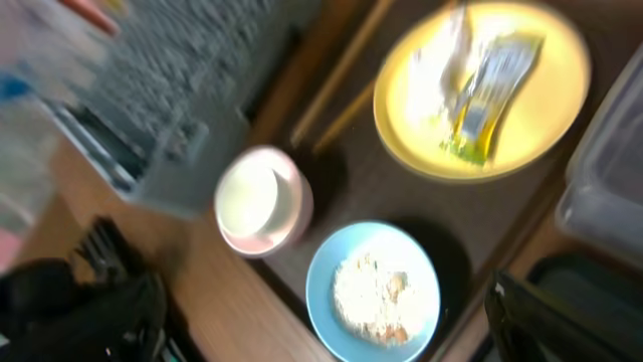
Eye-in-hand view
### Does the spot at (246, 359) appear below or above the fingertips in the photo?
Below.

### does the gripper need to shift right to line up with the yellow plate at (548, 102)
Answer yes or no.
Yes.

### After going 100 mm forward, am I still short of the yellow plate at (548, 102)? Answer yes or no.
Yes.

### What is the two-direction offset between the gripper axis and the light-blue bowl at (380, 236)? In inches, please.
Right 2.3 in / down 4.2 in.

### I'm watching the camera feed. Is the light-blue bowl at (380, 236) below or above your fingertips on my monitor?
Above.

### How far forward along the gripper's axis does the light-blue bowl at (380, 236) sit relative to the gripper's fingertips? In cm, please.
18.8 cm.

